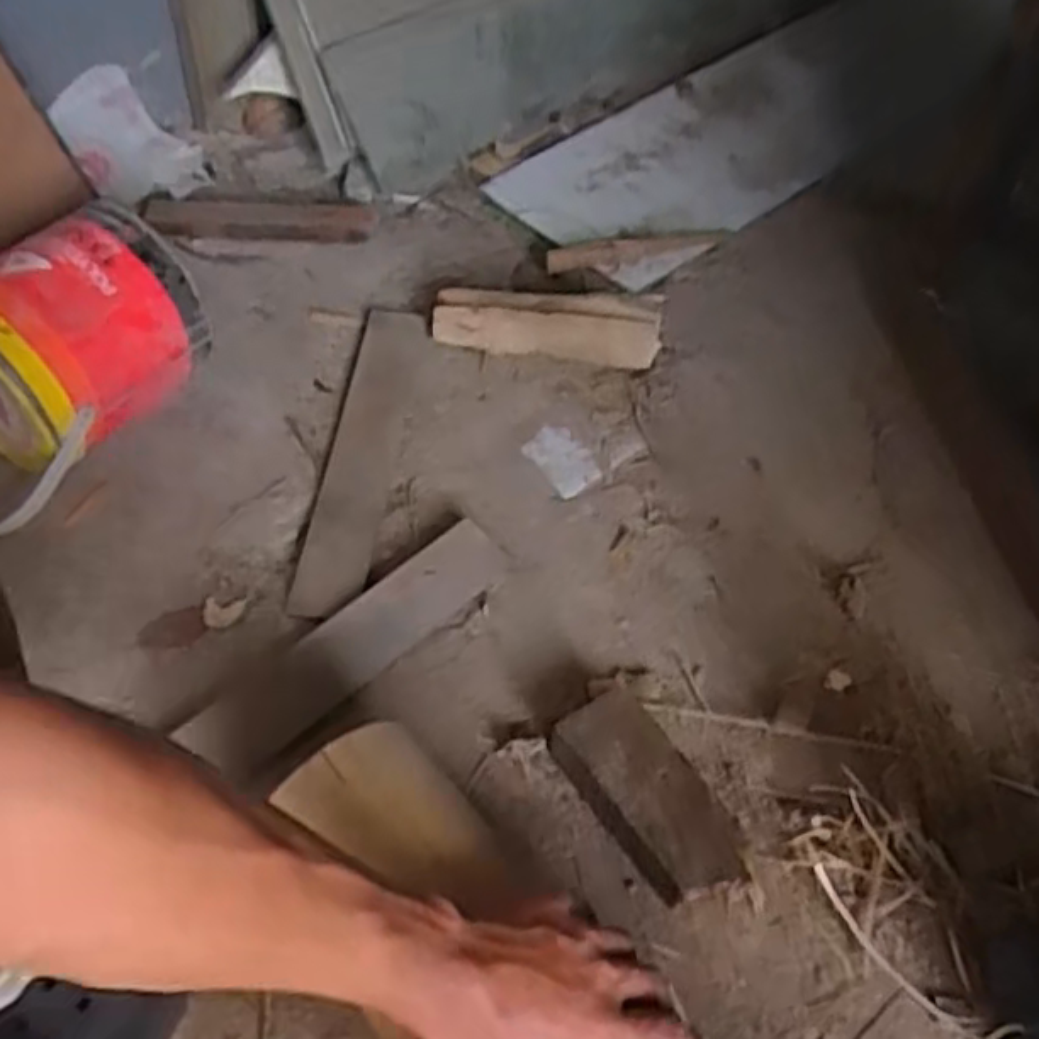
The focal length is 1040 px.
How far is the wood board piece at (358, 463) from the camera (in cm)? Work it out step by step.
Opposite edges: (399, 312), (320, 619)
Real size ≈ 25.8 cm
Apparent size = sqrt((399 - 320)^2 + (619 - 312)^2) = 317 px
Distance = focal length * real size / apparent size = 1040 * 25.8 / 317 = 84.6 cm
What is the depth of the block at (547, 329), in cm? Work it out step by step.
Opposite edges: (432, 316), (660, 336)
Real size ≈ 20.3 cm
Apparent size = sqrt((660 - 432)^2 + (336 - 316)^2) = 229 px
Distance = focal length * real size / apparent size = 1040 * 20.3 / 229 = 92.2 cm
